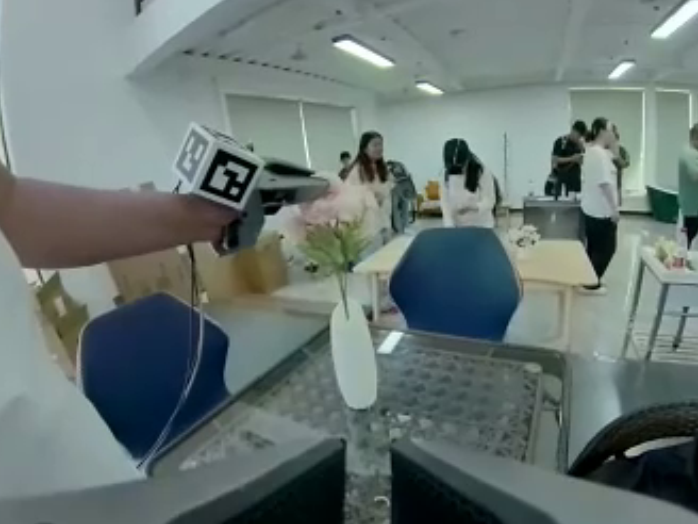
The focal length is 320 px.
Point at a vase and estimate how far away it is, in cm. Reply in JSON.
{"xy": [352, 354], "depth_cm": 54.1}
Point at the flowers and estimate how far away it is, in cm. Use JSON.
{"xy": [330, 237], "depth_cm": 48.2}
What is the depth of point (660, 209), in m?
4.476
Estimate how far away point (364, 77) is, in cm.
504.6
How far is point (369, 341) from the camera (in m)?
0.550
